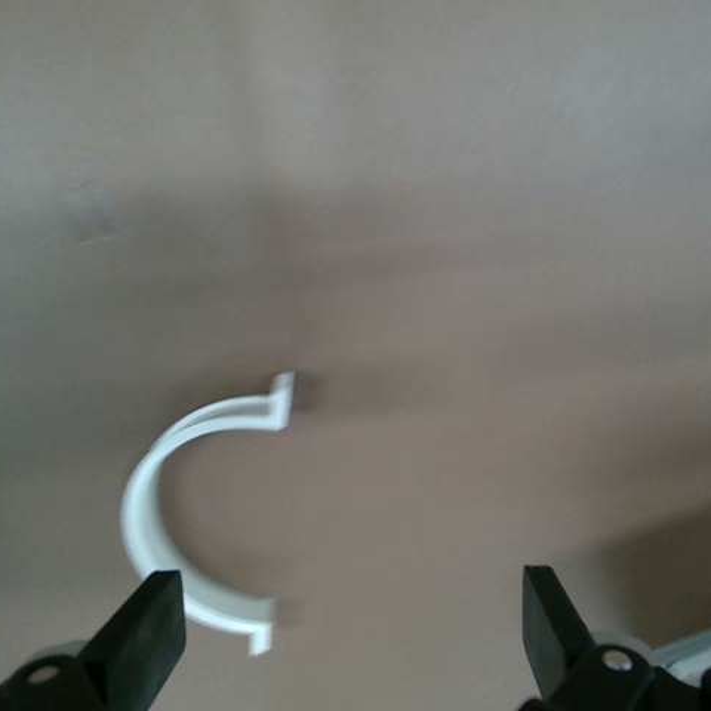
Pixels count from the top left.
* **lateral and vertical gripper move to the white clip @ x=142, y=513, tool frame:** Left: 14.7 centimetres, down: 5.0 centimetres
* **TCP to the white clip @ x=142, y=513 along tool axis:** 19.1 centimetres
